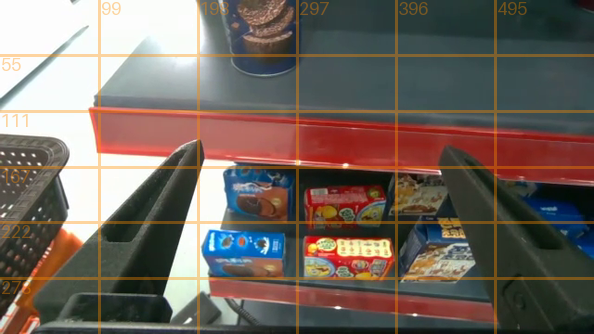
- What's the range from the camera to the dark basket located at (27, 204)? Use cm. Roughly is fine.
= 24
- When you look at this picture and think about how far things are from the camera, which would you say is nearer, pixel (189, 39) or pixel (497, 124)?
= pixel (497, 124)
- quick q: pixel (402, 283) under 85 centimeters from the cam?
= yes
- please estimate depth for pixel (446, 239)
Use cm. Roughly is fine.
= 40
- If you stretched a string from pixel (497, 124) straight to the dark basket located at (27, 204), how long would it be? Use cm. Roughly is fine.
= 36
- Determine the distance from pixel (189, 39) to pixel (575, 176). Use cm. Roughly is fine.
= 34
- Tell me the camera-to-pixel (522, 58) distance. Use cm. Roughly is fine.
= 27
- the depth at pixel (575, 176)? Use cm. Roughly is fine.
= 22
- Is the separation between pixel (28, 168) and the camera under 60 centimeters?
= yes
